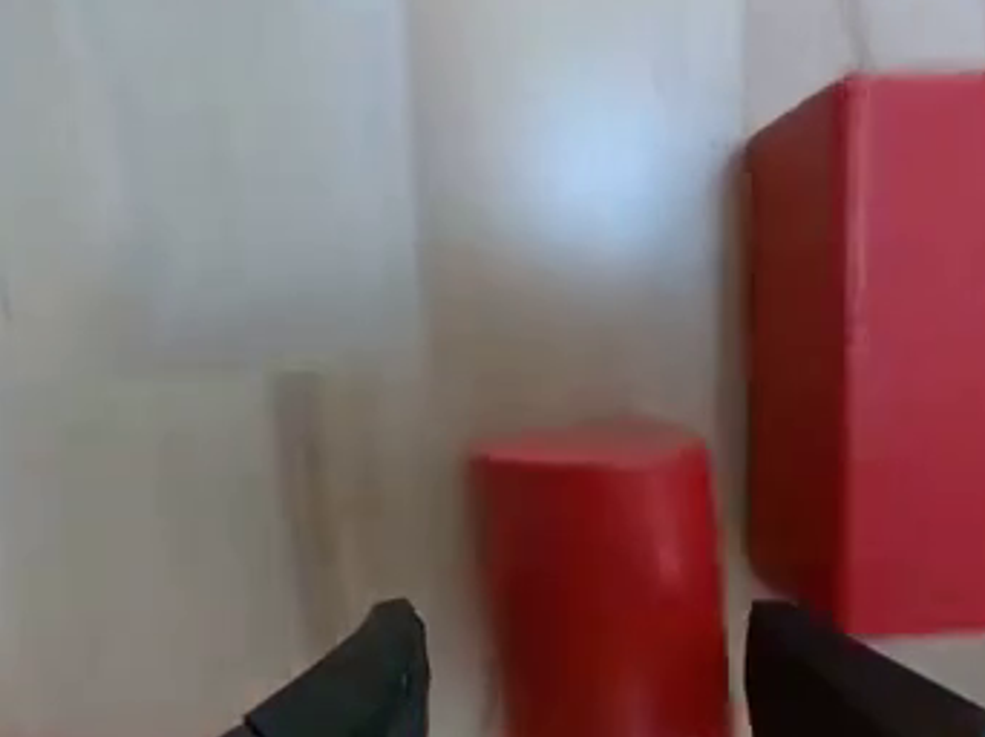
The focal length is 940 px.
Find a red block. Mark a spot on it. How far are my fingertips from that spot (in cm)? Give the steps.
Where the fingertips would meet: at (579, 651), depth ≈ 10.9 cm
Red block: at (925, 237), depth ≈ 10.0 cm
Ahead = object depth - fingertip depth = 10.0 - 10.9 = -0.9 cm
Right of the fingertips ≈ 3.7 cm
Down from the fingertips ≈ -4.6 cm
Total distance = √(ahead² + right² + down²) = √((-0.9)² + 3.7² + (-4.6)²) = 6.0 cm
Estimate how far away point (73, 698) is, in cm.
13.1
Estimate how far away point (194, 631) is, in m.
0.131
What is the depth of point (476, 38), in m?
0.122
